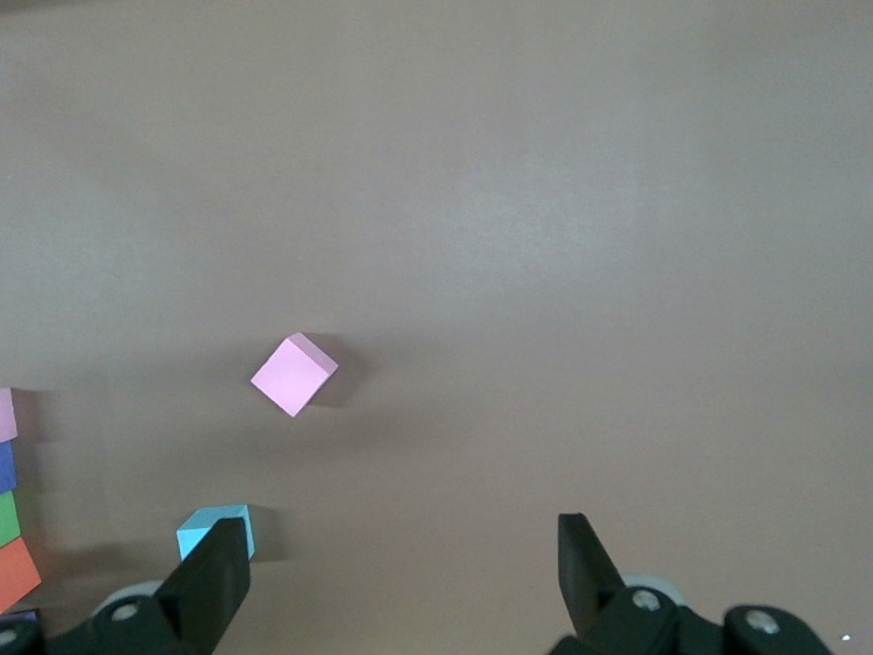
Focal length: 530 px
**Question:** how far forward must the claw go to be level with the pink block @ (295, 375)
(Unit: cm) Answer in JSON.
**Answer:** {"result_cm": 38.5}

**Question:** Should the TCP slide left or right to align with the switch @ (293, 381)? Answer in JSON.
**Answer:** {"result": null}

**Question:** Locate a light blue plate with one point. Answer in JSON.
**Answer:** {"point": null}

